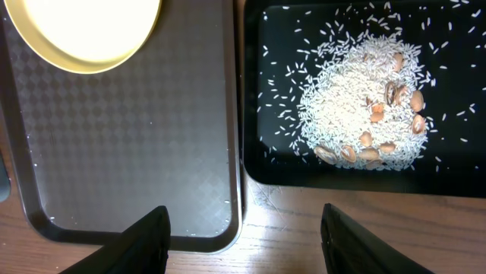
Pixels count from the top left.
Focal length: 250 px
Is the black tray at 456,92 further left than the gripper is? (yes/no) no
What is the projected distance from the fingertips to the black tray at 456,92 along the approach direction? roughly 16 centimetres
